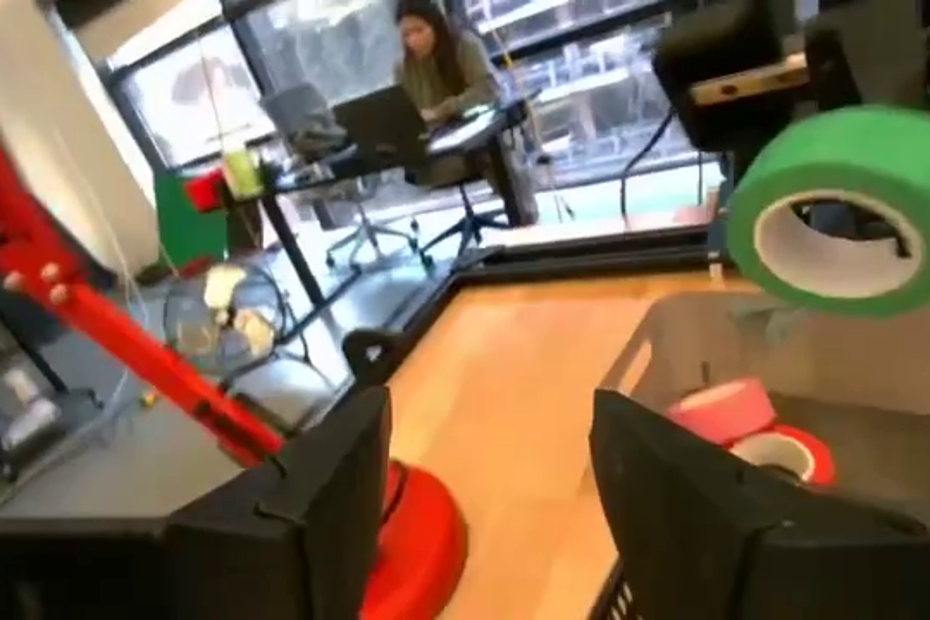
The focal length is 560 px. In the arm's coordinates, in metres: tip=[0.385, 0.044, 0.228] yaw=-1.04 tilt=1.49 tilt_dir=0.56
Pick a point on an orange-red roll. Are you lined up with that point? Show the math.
Orange-red roll: pixel (818, 455)
Spot straight below the gripper: below the image
Gap right in the image ≈ 0.158 m
Gap up in the image ≈ 0.160 m
Image right, in the arm's axes = (cos(yaw), sin(yaw)) = (cos(-1.04), sin(-1.04)) = (0.506, -0.862)
Image up, in the arm's axes = (-sin(yaw), cos(yaw)) = (0.862, 0.506)
Move = gap right × image right + gap up × image up = 0.158 × (0.506, -0.862) + 0.160 × (0.862, 0.506) = (0.218, -0.055) m
Target = tip + move = (0.385, 0.044) + (0.218, -0.055) = (0.603, -0.011) m
Length of the move = √(0.218² + (-0.055)²) = 0.225 m
Lined up (within 0.02 m)? 0.225 ≥ 0.02, so no
